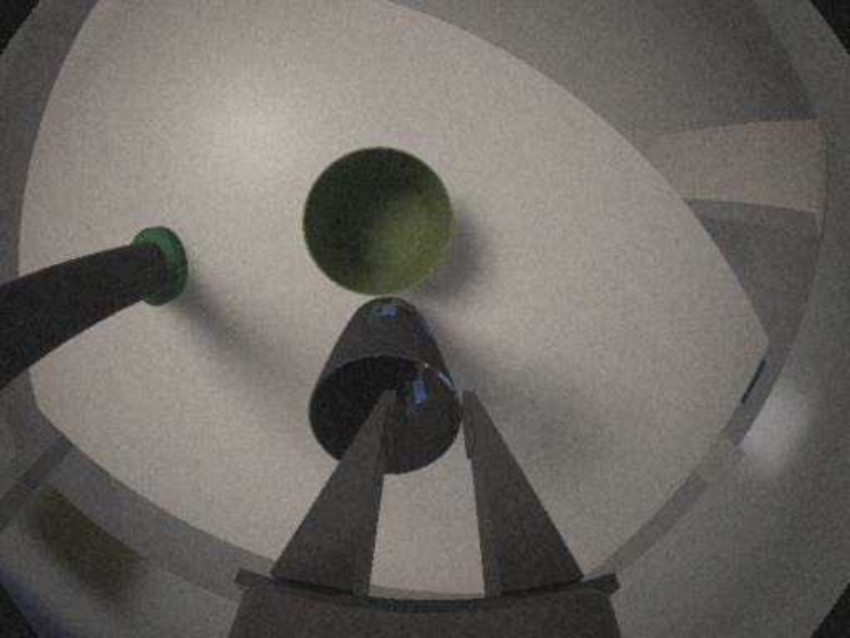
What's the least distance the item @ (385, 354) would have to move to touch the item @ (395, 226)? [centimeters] 1.8
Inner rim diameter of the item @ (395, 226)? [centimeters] 10.0
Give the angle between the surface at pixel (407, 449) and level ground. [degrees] 89
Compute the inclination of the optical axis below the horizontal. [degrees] 71
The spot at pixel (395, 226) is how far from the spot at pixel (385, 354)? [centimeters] 15.6
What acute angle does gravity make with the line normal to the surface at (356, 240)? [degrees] 1
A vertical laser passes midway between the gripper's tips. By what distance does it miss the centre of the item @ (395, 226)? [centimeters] 9.0
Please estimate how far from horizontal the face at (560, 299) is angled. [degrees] 0
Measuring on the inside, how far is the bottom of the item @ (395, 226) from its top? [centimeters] 8.3
